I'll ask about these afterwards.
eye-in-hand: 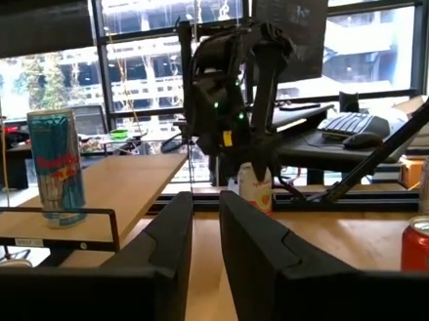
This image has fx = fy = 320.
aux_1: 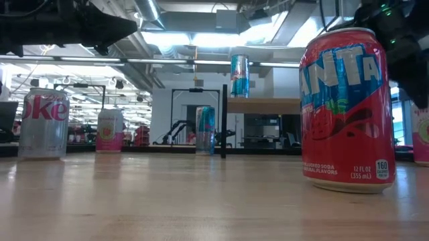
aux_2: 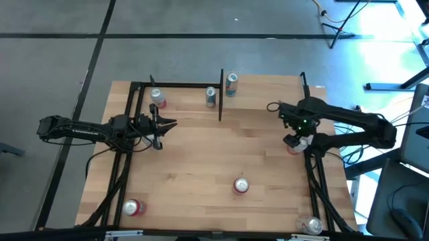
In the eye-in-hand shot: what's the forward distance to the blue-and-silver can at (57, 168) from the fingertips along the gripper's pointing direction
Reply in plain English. 22.7 cm ahead.
